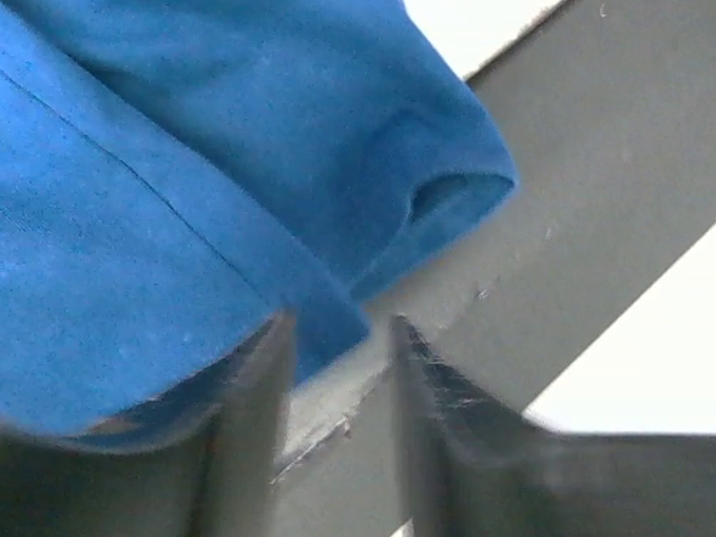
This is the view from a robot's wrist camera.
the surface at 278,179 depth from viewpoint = 7 inches
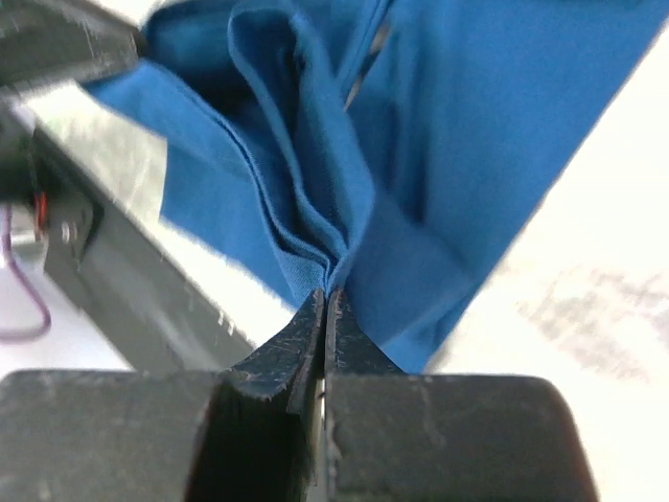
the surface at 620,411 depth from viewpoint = 8 inches
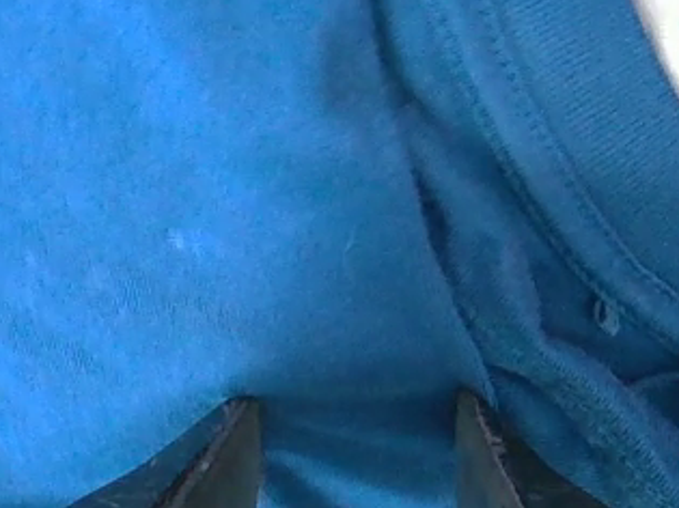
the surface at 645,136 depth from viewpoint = 5 inches
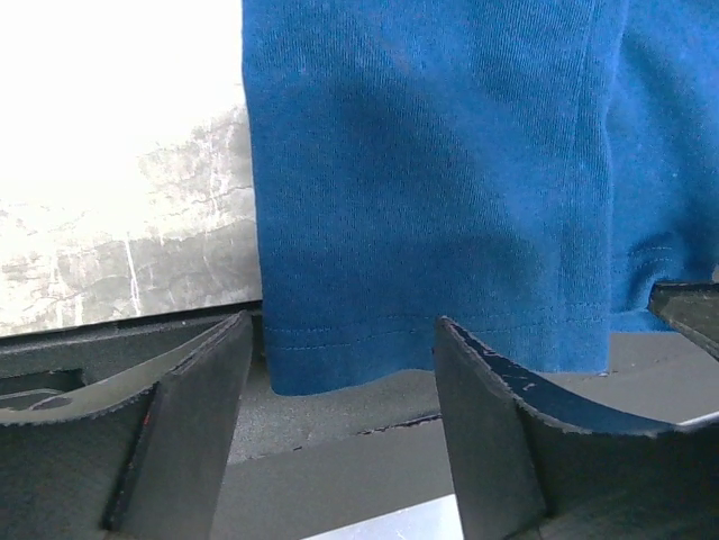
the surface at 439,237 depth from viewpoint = 6 inches
